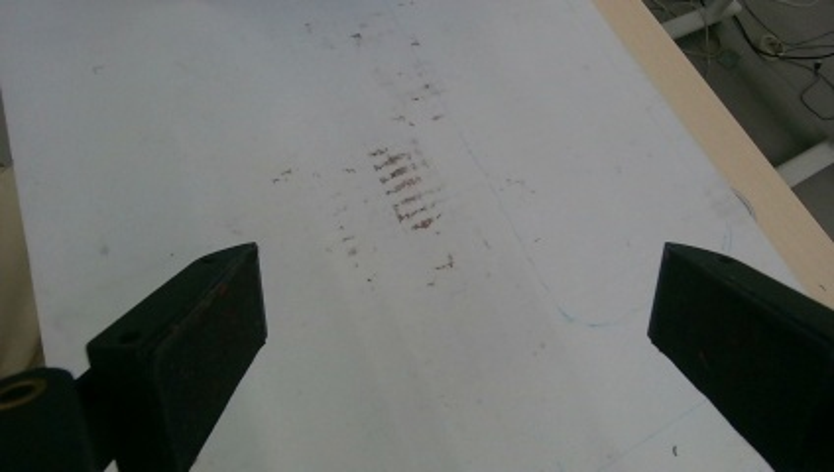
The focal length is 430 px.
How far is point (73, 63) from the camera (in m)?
0.315
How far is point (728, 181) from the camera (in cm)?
38.2
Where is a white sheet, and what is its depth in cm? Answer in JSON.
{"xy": [412, 325], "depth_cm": 27.9}
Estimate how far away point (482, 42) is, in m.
0.385
